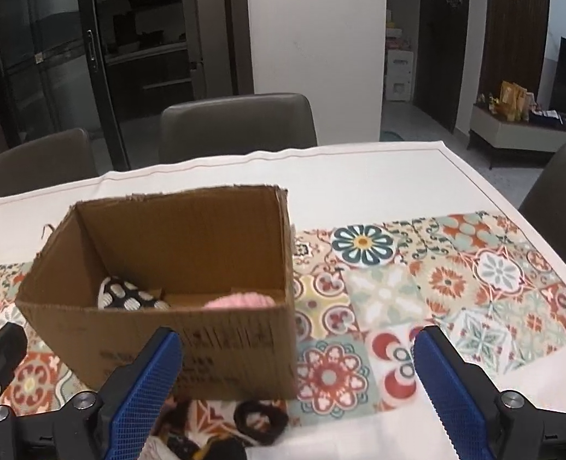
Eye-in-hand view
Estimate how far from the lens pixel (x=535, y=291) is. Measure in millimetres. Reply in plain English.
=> Pixel (x=535, y=291) sits about 371 mm away.
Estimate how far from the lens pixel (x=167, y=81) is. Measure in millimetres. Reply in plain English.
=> Pixel (x=167, y=81) sits about 3090 mm away.
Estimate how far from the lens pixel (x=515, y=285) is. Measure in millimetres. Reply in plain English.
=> Pixel (x=515, y=285) sits about 385 mm away.
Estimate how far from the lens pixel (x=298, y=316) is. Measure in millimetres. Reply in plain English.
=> Pixel (x=298, y=316) sits about 383 mm away.
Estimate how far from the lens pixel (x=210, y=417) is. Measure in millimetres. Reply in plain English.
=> Pixel (x=210, y=417) sits about 287 mm away.
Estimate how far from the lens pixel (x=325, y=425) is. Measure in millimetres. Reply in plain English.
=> Pixel (x=325, y=425) sits about 275 mm away.
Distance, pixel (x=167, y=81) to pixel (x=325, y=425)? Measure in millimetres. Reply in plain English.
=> About 3517 mm, straight-line.
